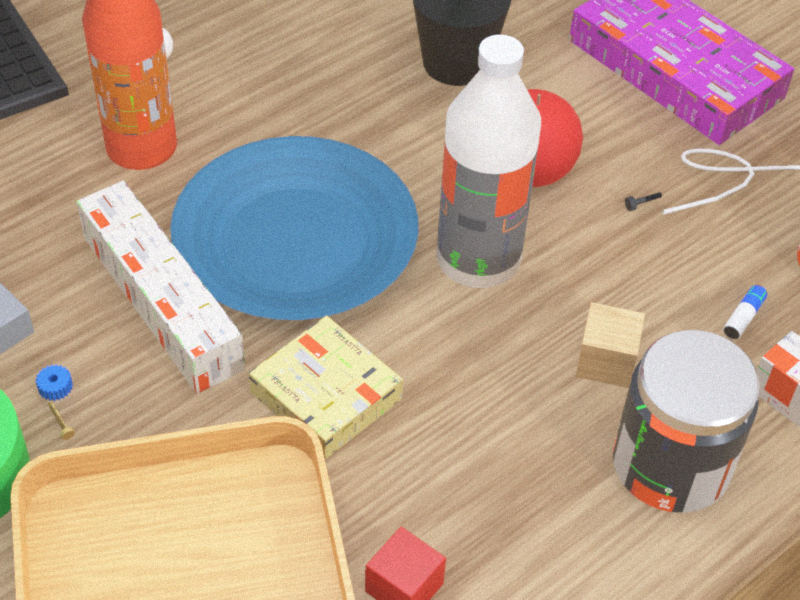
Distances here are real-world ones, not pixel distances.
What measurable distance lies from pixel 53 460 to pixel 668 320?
18.58 inches

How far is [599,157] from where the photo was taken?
3.980 ft

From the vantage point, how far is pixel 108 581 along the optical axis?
37.22 inches

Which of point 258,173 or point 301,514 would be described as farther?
point 258,173

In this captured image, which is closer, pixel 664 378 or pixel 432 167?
pixel 664 378

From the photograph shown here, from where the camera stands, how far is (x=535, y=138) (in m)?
1.015

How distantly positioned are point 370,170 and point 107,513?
0.363 metres

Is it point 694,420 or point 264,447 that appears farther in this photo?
point 264,447

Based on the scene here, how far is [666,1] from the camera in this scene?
1.289m

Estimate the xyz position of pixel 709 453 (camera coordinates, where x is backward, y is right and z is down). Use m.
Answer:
(-0.931, 0.202, 0.100)

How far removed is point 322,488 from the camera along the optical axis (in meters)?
0.971

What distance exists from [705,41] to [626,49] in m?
0.071

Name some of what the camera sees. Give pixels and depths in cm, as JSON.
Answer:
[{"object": "cube", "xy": [610, 345], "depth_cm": 103.5}]

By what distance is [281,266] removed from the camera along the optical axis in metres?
1.121

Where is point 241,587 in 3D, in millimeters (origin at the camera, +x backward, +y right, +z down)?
(-946, -105, 191)

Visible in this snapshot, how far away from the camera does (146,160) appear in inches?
46.52

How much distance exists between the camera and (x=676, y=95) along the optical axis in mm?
1234

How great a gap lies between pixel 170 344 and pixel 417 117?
32.6cm
